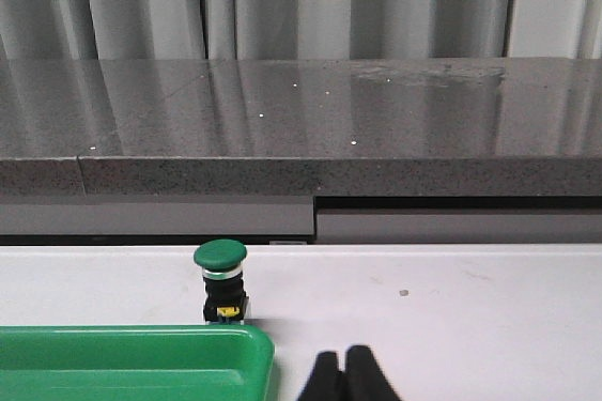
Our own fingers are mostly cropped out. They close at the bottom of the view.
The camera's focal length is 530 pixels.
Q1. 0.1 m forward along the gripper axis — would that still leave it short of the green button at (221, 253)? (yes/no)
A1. Yes.

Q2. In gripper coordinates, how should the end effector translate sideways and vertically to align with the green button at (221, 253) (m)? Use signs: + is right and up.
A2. [-0.090, -0.070]

